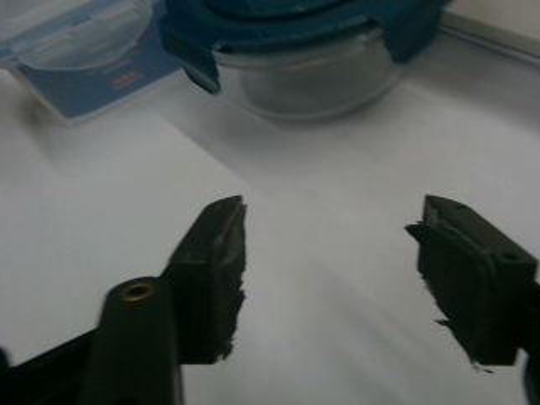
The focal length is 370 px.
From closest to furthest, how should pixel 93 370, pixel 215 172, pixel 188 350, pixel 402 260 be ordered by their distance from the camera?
1. pixel 93 370
2. pixel 188 350
3. pixel 402 260
4. pixel 215 172

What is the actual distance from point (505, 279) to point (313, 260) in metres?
0.109

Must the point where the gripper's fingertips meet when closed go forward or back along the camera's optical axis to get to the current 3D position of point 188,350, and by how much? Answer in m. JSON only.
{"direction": "back", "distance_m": 0.036}

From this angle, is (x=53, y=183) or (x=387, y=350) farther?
(x=53, y=183)

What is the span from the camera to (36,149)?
0.897 feet

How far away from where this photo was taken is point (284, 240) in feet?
0.598

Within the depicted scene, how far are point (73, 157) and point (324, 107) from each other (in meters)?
0.171

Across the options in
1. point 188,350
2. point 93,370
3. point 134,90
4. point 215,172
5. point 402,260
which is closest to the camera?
point 93,370

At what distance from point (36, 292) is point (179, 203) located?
87 millimetres

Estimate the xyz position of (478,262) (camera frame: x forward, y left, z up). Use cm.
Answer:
(7.0, -4.2, -1.2)

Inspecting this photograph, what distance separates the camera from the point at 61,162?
10.16 inches

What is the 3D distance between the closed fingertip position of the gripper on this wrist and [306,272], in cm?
6.4

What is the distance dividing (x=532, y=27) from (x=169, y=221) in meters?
0.229

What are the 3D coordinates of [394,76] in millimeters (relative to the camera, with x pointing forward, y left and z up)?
(221, -77, 78)

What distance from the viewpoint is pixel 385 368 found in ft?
0.458

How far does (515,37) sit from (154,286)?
22.9 cm

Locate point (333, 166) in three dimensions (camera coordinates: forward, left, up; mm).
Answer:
(198, -35, 20)

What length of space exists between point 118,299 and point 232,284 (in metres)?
0.023

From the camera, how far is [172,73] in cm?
27.5

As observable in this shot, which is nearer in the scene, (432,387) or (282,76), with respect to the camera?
(432,387)

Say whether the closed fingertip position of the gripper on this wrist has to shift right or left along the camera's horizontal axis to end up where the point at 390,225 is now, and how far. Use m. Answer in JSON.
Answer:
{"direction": "right", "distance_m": 0.039}

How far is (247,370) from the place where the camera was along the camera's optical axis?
0.154 metres

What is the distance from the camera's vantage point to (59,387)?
0.211 feet

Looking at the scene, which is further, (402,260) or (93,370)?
(402,260)

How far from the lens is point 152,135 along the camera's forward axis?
0.249 metres

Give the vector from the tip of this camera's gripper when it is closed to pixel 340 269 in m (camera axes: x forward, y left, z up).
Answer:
(0.055, -0.014, -0.024)

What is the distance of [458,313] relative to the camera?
3.07 inches
